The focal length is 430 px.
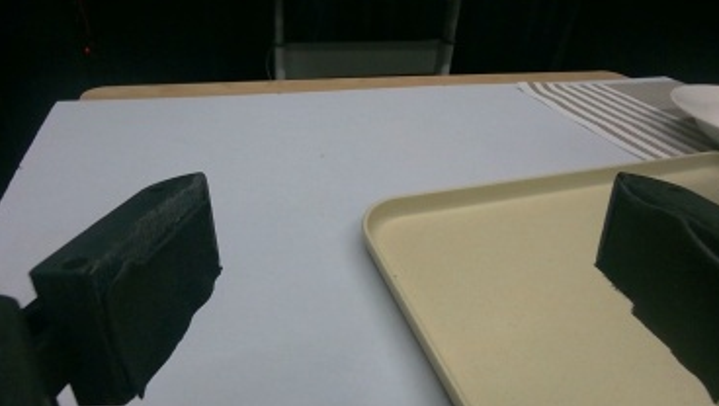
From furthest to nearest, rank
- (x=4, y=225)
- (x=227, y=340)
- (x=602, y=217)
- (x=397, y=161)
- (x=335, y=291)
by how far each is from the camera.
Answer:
(x=397, y=161) → (x=602, y=217) → (x=4, y=225) → (x=335, y=291) → (x=227, y=340)

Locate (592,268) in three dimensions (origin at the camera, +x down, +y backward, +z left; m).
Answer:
(0.040, -0.251, -0.143)

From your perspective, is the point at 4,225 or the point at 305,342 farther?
the point at 4,225

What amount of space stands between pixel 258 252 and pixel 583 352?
0.594 ft

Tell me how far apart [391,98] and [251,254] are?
0.29 metres

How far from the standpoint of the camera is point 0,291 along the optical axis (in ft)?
0.71

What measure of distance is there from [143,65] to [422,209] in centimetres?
166.5

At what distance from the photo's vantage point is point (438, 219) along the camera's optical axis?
0.930 feet

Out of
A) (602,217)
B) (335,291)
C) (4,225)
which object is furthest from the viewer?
(602,217)

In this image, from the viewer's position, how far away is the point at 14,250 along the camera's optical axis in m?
0.24

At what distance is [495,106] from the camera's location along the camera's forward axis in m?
0.48

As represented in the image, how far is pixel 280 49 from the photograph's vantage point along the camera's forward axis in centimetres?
166.3

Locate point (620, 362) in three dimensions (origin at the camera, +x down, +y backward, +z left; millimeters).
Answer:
(77, -196, -125)

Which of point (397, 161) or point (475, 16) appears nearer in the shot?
point (397, 161)

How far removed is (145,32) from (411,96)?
1446 mm

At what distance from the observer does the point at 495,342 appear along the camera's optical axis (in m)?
0.20

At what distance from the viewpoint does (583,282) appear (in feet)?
0.79

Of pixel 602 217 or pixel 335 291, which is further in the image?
pixel 602 217

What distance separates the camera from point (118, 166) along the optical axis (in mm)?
322

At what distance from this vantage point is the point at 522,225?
0.930 feet

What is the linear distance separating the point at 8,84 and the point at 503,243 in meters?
1.57

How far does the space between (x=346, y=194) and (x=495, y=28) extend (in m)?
1.54

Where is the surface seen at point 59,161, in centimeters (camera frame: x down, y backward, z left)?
(-3.1, -32.4, 22.2)
